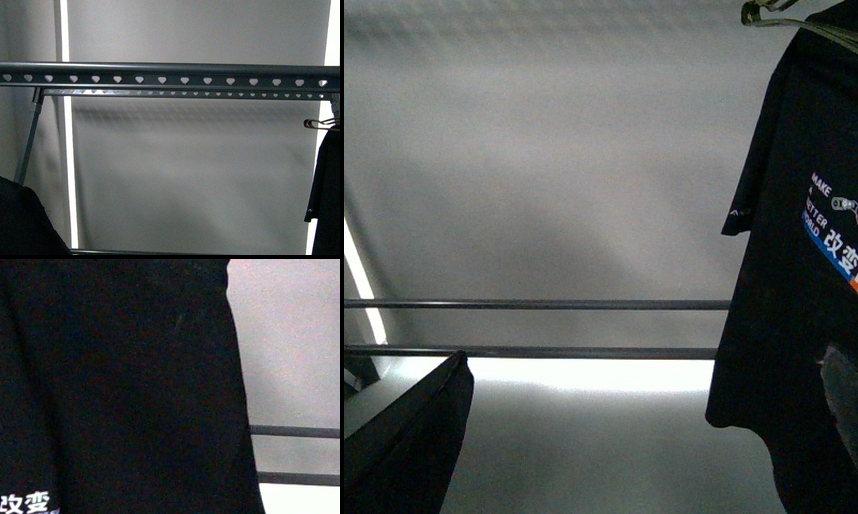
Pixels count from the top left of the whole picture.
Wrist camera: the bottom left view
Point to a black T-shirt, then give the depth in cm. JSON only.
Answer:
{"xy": [23, 357], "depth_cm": 22.7}

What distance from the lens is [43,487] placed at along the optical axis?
272 millimetres

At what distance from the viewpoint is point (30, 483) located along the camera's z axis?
268mm

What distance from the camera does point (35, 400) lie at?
0.24 m

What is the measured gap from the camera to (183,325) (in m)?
0.22

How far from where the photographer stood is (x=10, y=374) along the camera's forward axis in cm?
22.9
